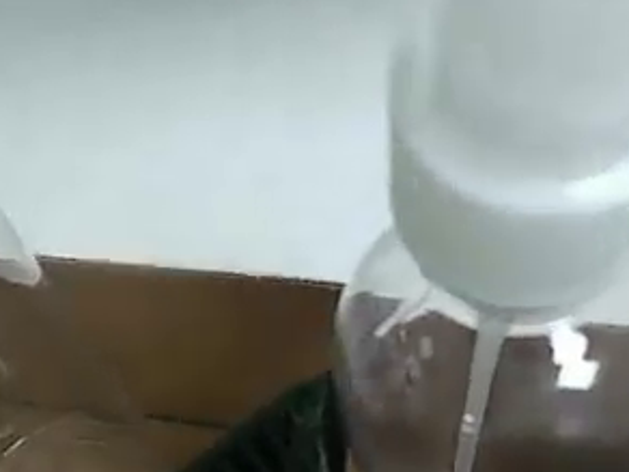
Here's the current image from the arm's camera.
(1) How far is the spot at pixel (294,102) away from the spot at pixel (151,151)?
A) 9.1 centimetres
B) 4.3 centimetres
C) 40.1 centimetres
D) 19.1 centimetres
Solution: B
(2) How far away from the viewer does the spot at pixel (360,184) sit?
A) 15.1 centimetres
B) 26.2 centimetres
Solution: B
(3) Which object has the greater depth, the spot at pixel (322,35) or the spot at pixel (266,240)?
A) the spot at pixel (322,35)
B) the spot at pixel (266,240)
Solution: A
